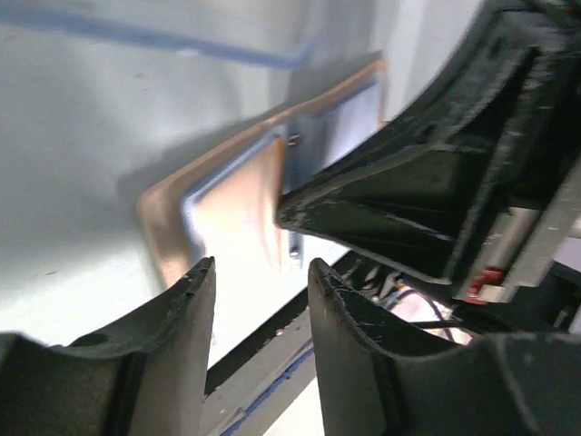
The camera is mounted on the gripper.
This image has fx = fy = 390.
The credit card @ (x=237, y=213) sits 17.2 centimetres from the camera.
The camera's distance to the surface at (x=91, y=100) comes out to 10.0 centimetres.
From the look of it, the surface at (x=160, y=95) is 11.7 centimetres from the camera.
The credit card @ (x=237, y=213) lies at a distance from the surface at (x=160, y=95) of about 6.8 centimetres.
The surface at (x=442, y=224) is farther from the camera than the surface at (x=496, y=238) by 2.3 centimetres.
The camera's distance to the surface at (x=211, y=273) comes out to 14.2 centimetres.
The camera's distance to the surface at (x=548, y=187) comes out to 13.1 centimetres.
